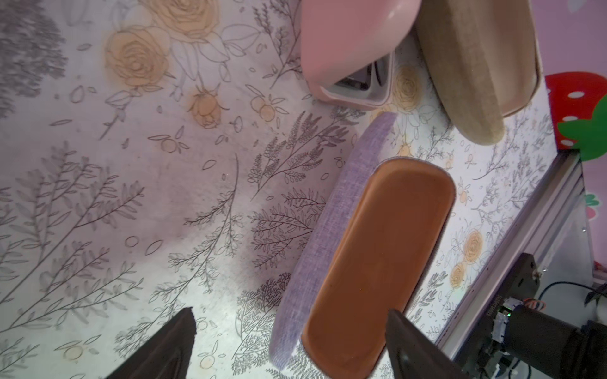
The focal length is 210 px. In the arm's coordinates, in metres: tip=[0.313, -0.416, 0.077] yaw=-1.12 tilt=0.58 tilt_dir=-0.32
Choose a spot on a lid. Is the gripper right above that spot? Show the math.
Lid: at (351, 30)
Spot straight below the gripper: (260, 266)
Error right in the picture ≈ 0.030 m
Error up in the picture ≈ 0.123 m
Picture right, in the arm's axes = (cos(yaw), sin(yaw)) = (cos(-1.12), sin(-1.12)) = (0.436, -0.900)
Picture up, in the arm's axes = (-sin(yaw), cos(yaw)) = (0.900, 0.436)
Move = error right × picture right + error up × picture up = 0.030 × (0.436, -0.900) + 0.123 × (0.900, 0.436) = (0.124, 0.027) m
Target = tip + move = (0.313, -0.416) + (0.124, 0.027) = (0.437, -0.389) m
Length of the move = √(0.124² + 0.027²) = 0.127 m
Lined up (within 0.02 m)? 0.127 ≥ 0.02, so no
